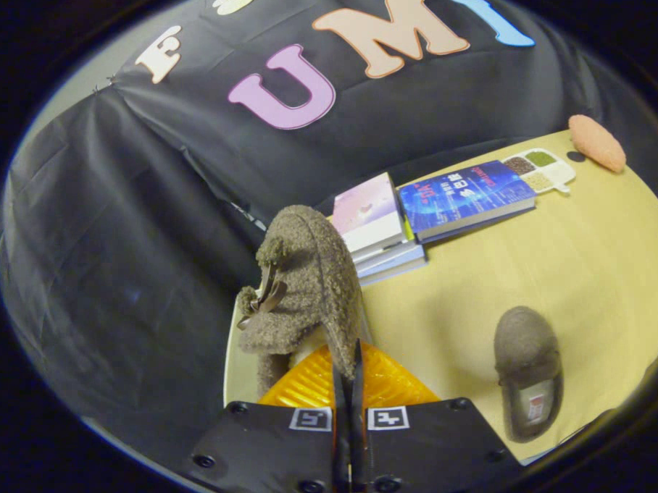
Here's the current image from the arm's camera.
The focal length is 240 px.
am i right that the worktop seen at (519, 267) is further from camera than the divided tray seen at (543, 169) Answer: no
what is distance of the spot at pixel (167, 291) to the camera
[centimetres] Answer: 64.3 centimetres
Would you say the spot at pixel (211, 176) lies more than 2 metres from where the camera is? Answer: no
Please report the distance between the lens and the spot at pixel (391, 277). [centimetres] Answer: 46.9 centimetres
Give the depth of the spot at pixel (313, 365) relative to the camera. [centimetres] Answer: 10.4 centimetres
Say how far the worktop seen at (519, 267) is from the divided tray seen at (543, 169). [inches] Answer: 12.3 inches
